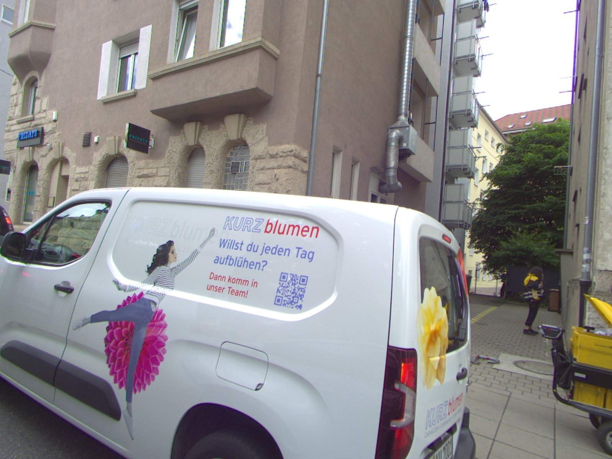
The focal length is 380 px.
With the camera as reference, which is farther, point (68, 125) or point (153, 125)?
point (68, 125)

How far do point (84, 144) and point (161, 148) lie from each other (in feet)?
13.0

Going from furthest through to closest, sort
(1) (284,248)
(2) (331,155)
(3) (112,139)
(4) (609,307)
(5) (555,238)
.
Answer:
(5) (555,238) > (3) (112,139) > (2) (331,155) > (4) (609,307) > (1) (284,248)

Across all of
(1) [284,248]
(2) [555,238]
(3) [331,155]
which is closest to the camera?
(1) [284,248]

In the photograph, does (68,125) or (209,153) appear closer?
(209,153)

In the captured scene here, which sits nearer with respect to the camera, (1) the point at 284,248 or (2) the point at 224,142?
(1) the point at 284,248

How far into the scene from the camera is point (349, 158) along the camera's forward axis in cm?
958

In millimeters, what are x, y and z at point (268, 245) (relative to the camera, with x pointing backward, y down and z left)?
(-1781, 75, 175)

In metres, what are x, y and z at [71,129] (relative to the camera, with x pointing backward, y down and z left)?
(-13.04, -3.23, 7.89)

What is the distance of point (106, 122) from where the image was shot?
11.9 metres

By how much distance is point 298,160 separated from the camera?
778cm

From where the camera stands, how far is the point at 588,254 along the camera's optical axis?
6.23 meters

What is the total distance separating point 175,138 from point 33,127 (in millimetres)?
8451

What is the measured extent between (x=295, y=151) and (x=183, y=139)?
11.8ft

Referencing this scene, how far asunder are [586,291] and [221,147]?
7.51 metres

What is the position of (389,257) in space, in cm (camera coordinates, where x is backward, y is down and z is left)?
(-137, 10, -31)

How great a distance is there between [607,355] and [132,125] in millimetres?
10480

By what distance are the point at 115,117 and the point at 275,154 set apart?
657 cm

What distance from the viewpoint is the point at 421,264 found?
5.10ft

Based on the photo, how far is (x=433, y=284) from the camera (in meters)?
1.71

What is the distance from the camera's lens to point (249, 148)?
852 cm

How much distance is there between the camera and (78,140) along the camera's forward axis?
12671 mm

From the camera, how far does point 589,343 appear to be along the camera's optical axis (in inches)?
146
